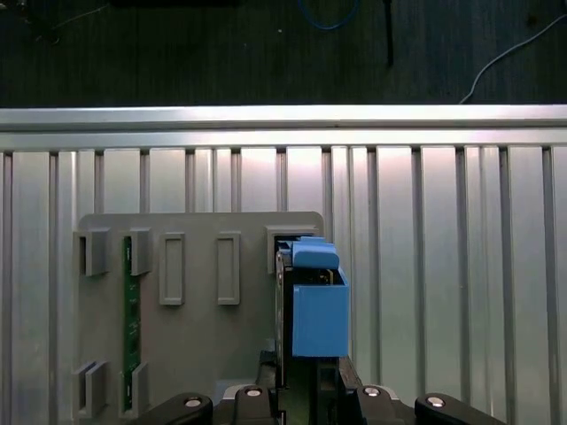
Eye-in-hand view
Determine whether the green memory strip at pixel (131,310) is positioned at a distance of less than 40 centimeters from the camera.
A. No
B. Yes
B. Yes
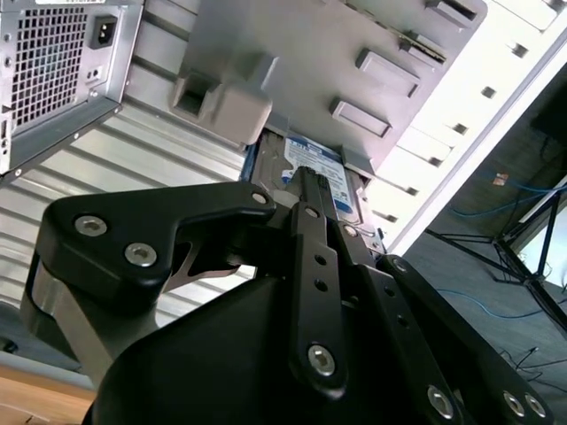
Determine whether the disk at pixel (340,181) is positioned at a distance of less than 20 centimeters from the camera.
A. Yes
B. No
B. No
